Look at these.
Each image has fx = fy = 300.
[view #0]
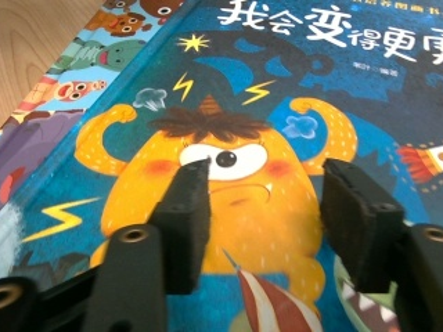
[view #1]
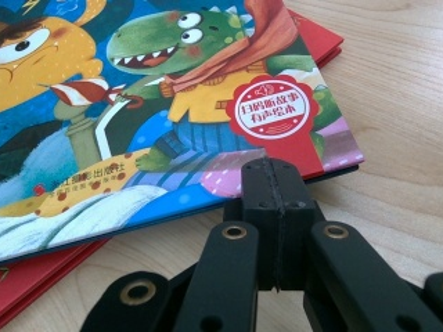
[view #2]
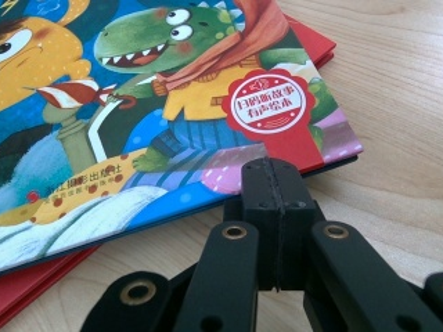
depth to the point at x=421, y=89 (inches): 5.7
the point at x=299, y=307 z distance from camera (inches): 4.4
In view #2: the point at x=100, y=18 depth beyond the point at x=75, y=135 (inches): 2.0
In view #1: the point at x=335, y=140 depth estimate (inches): 4.0
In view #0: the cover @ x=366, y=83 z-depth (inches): 5.7
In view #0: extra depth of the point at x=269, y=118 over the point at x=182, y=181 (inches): 2.0
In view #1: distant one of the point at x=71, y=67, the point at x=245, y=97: point at x=71, y=67
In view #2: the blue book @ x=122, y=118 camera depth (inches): 5.1
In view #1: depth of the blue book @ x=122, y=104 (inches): 5.4
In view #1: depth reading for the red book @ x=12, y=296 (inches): 4.9
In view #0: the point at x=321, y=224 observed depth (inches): 4.2
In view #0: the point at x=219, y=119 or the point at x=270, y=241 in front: point at x=270, y=241
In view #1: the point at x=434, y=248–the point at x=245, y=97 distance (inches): 3.7
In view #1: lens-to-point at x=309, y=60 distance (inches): 5.1
